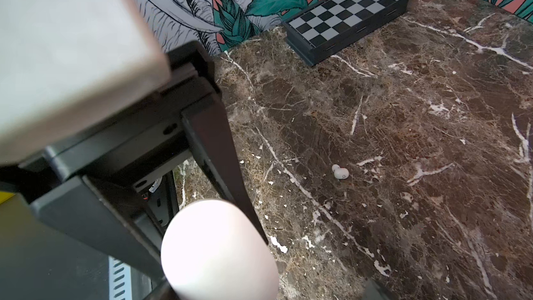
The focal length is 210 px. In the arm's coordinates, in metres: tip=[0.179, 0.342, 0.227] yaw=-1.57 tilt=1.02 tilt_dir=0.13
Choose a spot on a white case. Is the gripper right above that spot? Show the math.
White case: pixel (220, 270)
Where the gripper would land: (266, 293)
Error right in the image: about -0.017 m
Error up in the image: about 0.007 m
Image right, in the arm's axes = (cos(yaw), sin(yaw)) = (cos(-1.57), sin(-1.57)) = (0.001, -1.000)
Image up, in the arm's axes = (-sin(yaw), cos(yaw)) = (1.000, 0.001)
Move = error right * image right + error up * image up = -0.017 * (0.001, -1.000) + 0.007 * (1.000, 0.001) = (0.007, 0.017) m
New position = tip + move = (0.179, 0.342) + (0.007, 0.017) = (0.186, 0.359) m
Length of the move = sqrt(0.007^2 + 0.017^2) = 0.018 m
Lined up (within 0.02 m)? 0.018 < 0.02, so yes
